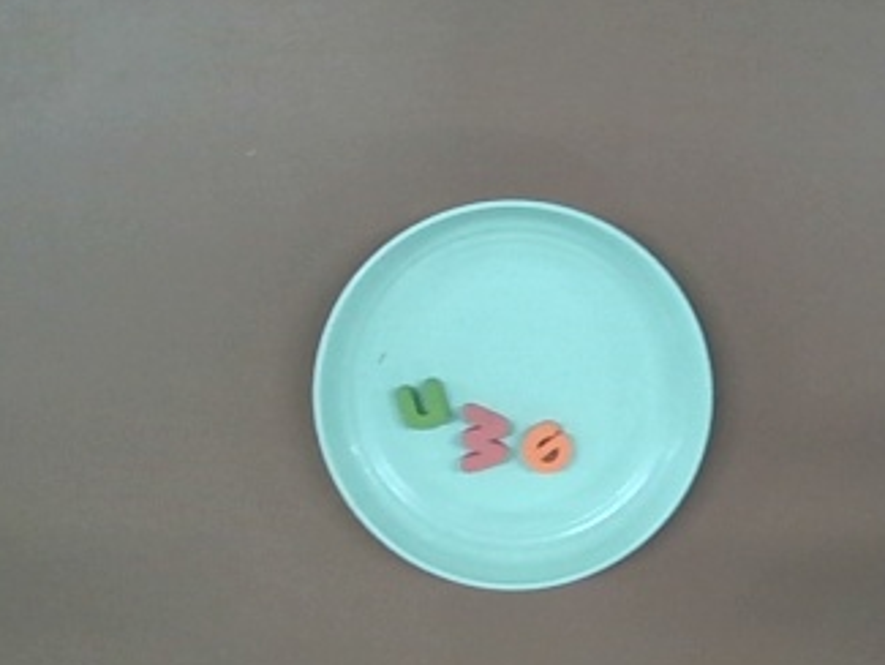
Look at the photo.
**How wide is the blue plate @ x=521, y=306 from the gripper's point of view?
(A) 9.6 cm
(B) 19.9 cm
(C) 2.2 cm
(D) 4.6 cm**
(B)

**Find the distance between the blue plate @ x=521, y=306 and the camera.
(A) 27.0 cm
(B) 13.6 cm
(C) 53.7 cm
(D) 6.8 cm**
(C)

